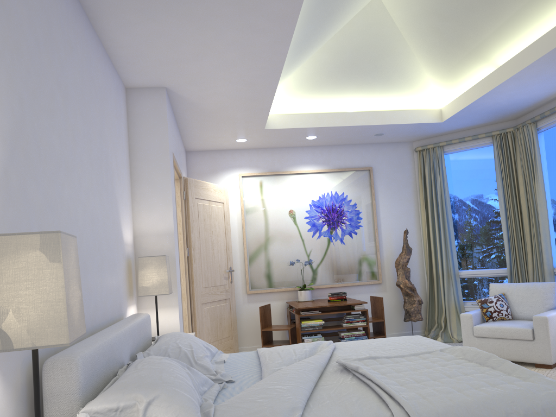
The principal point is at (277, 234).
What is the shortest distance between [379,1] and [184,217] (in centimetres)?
275

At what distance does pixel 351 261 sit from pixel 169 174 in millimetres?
2970

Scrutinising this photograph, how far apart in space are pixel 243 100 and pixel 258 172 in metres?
1.75

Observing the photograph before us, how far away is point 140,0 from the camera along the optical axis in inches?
99.8

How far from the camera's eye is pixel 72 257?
1.25 meters

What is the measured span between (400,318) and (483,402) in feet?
14.3

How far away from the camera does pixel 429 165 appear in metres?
5.98

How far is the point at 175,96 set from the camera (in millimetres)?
3973

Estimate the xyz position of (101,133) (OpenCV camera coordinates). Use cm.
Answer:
(-103, -58, 280)

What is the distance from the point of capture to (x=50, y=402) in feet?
5.04

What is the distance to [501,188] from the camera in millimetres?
5506

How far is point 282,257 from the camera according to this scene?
586cm

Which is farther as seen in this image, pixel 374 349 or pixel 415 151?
pixel 415 151

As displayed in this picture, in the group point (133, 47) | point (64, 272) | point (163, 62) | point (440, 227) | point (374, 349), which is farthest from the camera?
point (440, 227)

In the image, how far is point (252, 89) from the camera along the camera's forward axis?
393 cm

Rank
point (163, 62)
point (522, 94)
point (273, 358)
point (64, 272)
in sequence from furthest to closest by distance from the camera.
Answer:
point (522, 94) → point (163, 62) → point (273, 358) → point (64, 272)

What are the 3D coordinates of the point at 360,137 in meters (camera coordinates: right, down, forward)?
(0.99, -1.16, 5.74)

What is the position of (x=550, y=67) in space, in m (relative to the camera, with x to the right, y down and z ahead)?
(2.22, -1.36, 3.93)

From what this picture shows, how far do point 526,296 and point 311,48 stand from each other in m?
3.14

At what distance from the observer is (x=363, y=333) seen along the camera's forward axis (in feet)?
16.5

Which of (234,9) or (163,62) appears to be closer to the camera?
(234,9)

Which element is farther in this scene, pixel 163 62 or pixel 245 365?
pixel 163 62

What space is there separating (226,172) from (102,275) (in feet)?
11.2
